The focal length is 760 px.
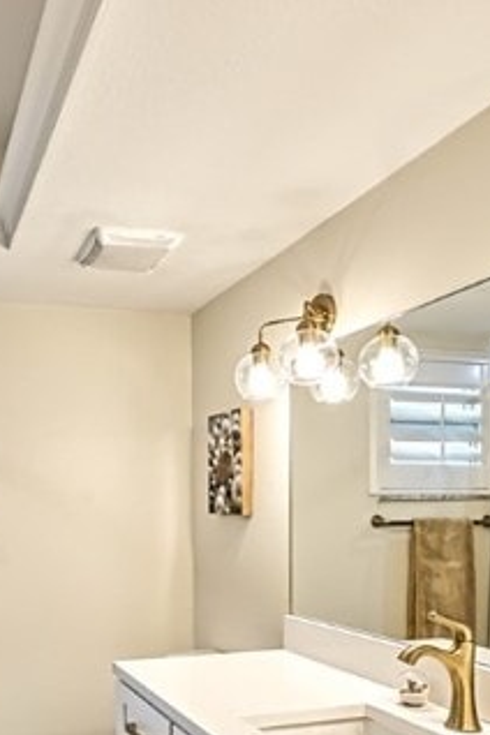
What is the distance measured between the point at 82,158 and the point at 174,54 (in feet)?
1.28

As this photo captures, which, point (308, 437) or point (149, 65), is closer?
point (149, 65)

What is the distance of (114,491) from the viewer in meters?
2.83

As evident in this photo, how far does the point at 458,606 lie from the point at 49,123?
1.33m

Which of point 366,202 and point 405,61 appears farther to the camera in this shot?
point 366,202

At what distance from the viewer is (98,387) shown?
288 cm

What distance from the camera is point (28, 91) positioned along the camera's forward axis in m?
1.69

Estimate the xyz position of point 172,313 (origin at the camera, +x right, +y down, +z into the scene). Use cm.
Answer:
(-29, -18, 304)

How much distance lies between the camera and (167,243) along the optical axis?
2.30m

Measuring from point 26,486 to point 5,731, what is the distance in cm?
91

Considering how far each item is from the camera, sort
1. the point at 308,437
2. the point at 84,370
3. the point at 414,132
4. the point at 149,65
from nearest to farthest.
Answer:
the point at 149,65 → the point at 414,132 → the point at 308,437 → the point at 84,370

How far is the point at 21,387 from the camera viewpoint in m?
2.75

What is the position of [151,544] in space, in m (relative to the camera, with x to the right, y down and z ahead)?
(-0.36, 0.68, 2.85)

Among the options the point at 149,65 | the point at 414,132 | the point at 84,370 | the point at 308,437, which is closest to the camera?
the point at 149,65

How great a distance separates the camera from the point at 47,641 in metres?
2.61

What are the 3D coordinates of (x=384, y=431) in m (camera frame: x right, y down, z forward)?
(0.33, 0.18, 1.98)

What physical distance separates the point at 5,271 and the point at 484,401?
151 cm

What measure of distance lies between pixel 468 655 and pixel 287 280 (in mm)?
1279

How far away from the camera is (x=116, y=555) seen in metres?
2.79

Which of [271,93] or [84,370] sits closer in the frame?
[271,93]

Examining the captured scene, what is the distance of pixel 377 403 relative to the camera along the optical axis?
6.60 ft

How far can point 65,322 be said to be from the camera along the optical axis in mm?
2870

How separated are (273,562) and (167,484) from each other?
699 millimetres
